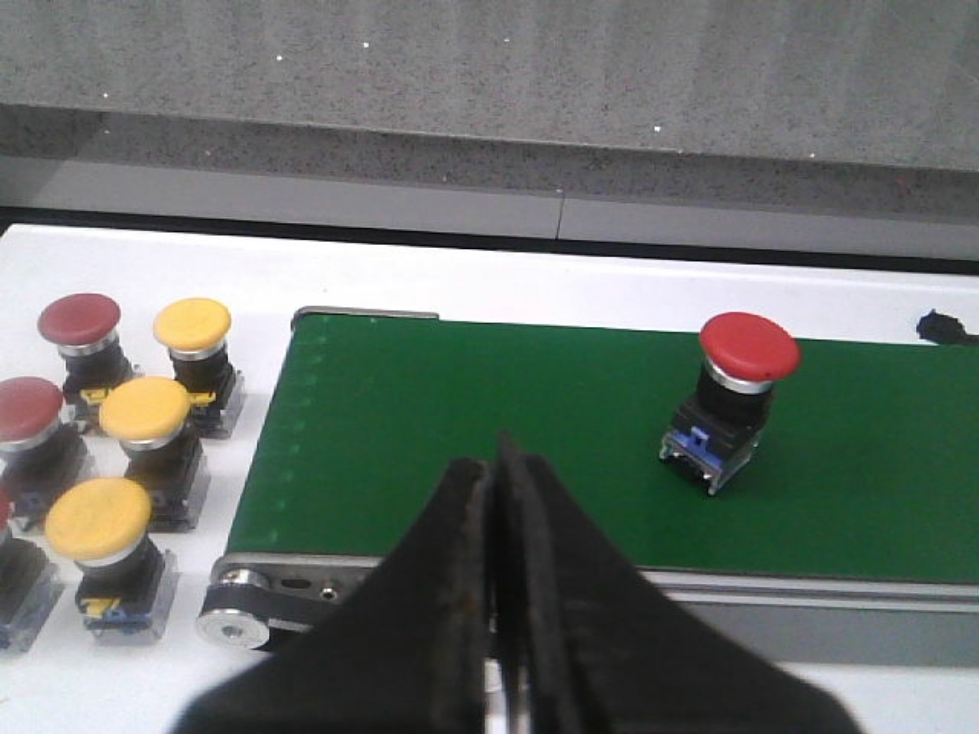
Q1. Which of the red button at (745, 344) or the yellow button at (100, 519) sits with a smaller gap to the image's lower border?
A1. The yellow button.

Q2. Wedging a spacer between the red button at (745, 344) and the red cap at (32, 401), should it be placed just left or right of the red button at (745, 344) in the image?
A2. Left.

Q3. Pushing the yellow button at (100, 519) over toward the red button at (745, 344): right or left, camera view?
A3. Right.

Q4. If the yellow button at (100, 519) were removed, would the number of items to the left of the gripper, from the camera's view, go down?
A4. Yes.

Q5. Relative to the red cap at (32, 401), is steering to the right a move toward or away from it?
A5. Away from.

